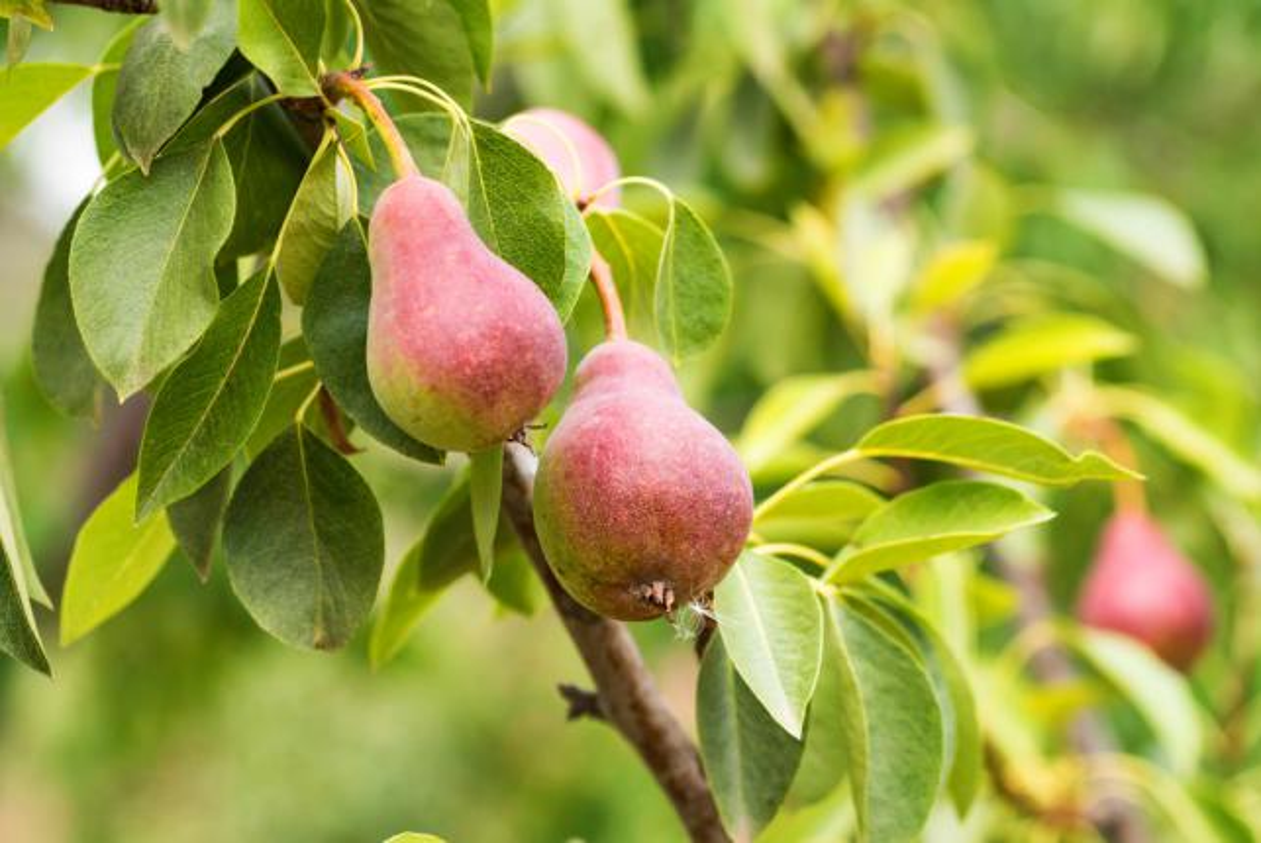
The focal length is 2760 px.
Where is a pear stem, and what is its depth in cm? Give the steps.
Pixel: (377, 118)
Endpoints: (338, 73), (416, 175)
Apparent span = sqrt((416 - 338)**2 + (175 - 73)**2) = 128 px
Physical span ~ 3.8 cm
Distance from the camera = focal length * physical span / apparent span = 2760 * 3.8 / 128 = 81.9 cm
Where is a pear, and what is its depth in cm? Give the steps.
Pixel: (638, 491)
Endpoints: (616, 340), (655, 616)
Apparent span = sqrt((655 - 616)**2 + (616 - 340)**2) = 279 px
Physical span ~ 7.8 cm
Distance from the camera = focal length * physical span / apparent span = 2760 * 7.8 / 279 = 77.2 cm
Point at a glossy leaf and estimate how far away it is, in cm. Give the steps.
Pixel: (987, 449)
Endpoints: (869, 432), (1134, 475)
Apparent span = sqrt((1134 - 869)**2 + (475 - 432)**2) = 268 px
Physical span ~ 8.8 cm
Distance from the camera = focal length * physical span / apparent span = 2760 * 8.8 / 268 = 90.6 cm
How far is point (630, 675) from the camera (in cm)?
90.1
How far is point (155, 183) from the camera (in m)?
0.821
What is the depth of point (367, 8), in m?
0.885
